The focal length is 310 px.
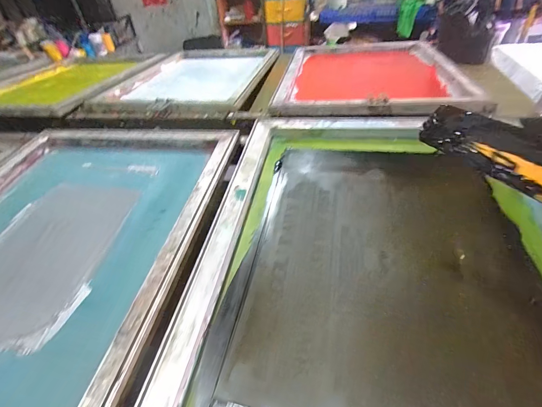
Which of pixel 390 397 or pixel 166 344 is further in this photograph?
pixel 166 344

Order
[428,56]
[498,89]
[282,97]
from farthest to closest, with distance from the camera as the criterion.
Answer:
[428,56], [498,89], [282,97]

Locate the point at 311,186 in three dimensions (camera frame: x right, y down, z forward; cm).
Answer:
(7.6, -3.0, 57.7)

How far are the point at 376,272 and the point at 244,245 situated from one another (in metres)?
0.199

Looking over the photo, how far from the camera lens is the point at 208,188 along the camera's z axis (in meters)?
0.569

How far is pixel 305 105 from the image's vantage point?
2.538 feet

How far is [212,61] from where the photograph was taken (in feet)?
4.193

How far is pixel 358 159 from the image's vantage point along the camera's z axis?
2.059ft

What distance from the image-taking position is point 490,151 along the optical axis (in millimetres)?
258

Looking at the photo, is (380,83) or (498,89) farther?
(380,83)

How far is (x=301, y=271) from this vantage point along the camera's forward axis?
0.450 m

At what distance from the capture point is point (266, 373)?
355mm

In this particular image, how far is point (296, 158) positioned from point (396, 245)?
0.907 feet

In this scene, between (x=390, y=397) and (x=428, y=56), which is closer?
(x=390, y=397)

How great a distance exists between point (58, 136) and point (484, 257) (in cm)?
90.8

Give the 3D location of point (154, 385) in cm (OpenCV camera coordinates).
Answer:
(-12.6, 19.6, 33.6)

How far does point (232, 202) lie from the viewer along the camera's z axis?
20.88 inches

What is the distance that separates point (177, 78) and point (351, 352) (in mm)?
1132

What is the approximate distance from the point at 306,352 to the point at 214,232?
21.9 cm

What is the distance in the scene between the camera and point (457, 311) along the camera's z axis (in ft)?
1.253

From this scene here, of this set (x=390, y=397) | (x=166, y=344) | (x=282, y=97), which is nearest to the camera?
(x=390, y=397)

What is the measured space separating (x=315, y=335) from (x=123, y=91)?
1.024m

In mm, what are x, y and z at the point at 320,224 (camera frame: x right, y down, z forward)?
(81, 34, 507)
